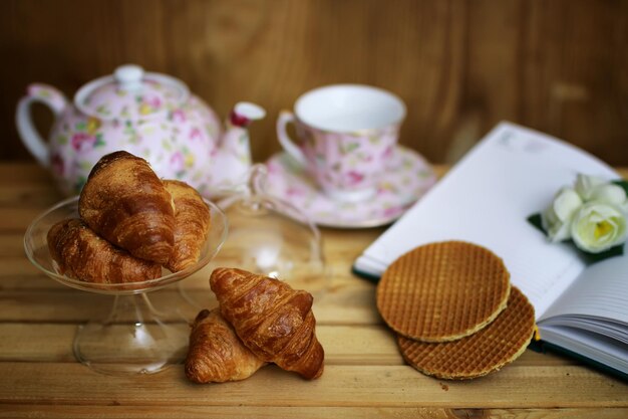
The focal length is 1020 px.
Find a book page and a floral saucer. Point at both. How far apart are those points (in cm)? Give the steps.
Book page: pixel (499, 209), depth ≈ 81.8 cm
Floral saucer: pixel (353, 214), depth ≈ 85.5 cm
Offset in the image plane ≈ 11.5 cm
Depth offset = 85.5 - 81.8 = 3.7 cm
Total distance = √(offset in the image plane² + depth offset²) = √(11.5² + 3.7²) = 12.1 cm
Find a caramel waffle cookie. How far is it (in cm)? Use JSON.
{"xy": [477, 345], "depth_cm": 69.6}
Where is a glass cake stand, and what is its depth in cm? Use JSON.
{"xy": [130, 305], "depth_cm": 73.3}
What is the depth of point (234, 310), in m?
0.666
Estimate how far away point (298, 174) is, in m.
0.916
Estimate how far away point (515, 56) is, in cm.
98.2
